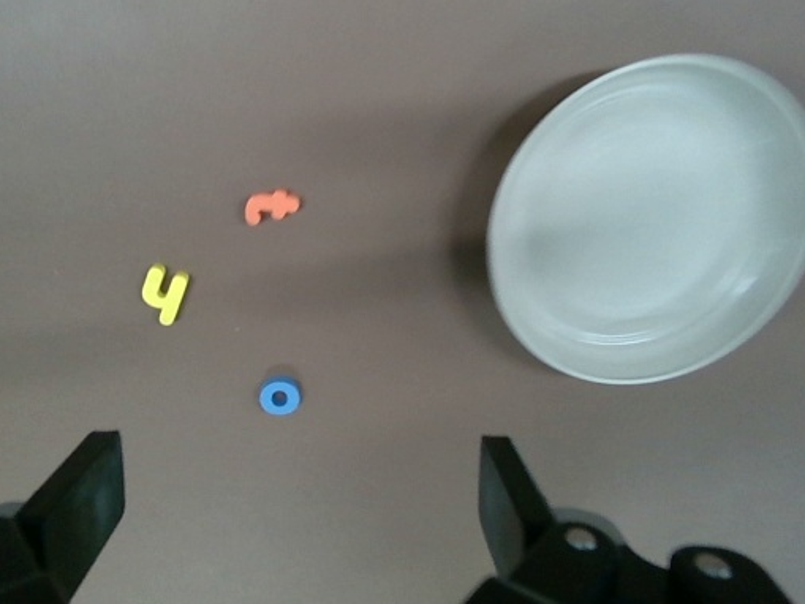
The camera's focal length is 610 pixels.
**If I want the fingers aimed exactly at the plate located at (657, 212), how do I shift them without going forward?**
right 20.1cm and up 4.4cm

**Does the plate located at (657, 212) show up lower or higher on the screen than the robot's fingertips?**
higher

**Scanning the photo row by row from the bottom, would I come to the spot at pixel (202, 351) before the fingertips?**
no

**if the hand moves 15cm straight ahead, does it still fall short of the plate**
yes

